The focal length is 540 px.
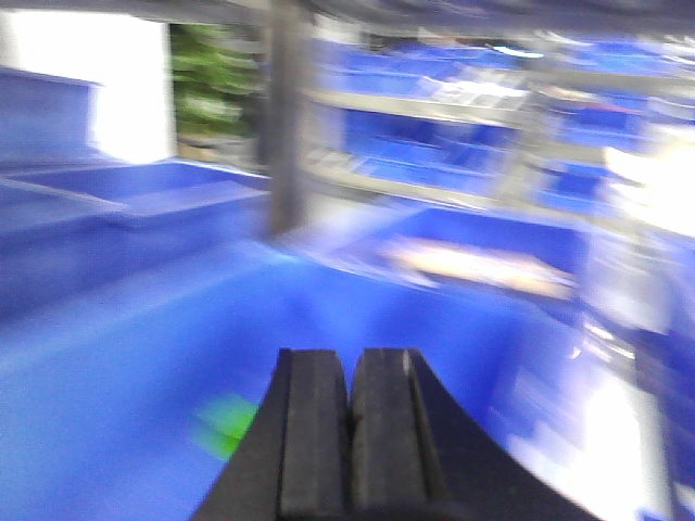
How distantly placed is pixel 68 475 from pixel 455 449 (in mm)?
386

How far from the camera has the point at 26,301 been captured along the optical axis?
526 millimetres

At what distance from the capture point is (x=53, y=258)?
618 mm

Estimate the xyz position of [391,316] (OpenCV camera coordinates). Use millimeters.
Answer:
(45, 74, 549)

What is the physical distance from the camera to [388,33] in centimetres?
90.6

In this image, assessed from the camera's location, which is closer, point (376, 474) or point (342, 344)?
point (376, 474)

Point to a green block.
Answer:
(227, 424)

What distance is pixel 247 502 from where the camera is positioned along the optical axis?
74 millimetres

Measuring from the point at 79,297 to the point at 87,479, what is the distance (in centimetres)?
27.4

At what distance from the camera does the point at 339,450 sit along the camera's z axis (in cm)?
8.6

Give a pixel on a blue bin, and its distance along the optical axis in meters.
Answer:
(121, 370), 0.410 meters

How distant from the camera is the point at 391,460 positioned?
0.084 m

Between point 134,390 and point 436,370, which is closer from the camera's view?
point 134,390

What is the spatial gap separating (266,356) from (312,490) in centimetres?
51.1

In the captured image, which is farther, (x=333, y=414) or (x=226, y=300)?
(x=226, y=300)

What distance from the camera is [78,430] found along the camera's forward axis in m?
0.377

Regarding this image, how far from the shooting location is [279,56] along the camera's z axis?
0.821m

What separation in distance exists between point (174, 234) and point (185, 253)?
36mm

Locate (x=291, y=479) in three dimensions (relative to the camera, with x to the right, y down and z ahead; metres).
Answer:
(-0.008, 0.034, 0.078)
